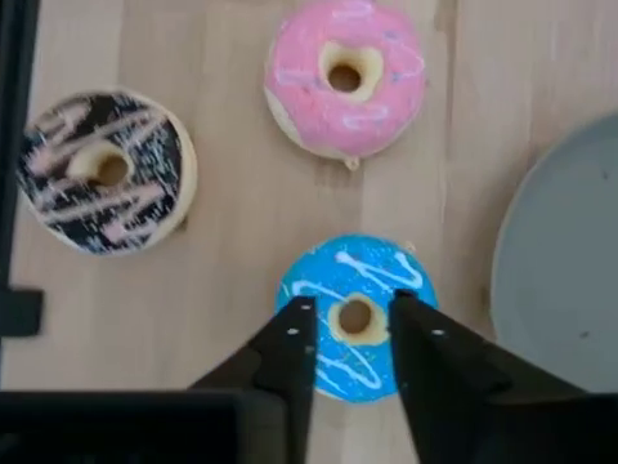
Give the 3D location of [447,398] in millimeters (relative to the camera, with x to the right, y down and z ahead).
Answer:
(23, 28, 69)

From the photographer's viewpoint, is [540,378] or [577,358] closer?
[540,378]

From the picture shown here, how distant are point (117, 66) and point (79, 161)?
0.217 ft

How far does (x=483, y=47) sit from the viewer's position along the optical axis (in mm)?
235

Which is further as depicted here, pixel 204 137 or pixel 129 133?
pixel 204 137

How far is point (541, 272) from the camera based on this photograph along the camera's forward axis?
22.2cm

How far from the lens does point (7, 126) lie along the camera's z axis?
0.226m

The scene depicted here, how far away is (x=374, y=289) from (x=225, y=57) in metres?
0.150

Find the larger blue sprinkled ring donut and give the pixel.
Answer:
(352,317)

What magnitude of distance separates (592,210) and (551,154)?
1.68 inches

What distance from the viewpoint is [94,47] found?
0.752 feet

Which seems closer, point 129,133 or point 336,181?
point 129,133

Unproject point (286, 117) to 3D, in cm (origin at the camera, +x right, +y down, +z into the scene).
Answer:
(-1.1, -5.6, 20.4)

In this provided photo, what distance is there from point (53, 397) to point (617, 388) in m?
0.267

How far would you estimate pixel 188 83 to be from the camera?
0.230 meters

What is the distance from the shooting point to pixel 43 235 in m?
0.225

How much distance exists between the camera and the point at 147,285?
0.739ft

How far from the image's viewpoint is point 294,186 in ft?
0.752
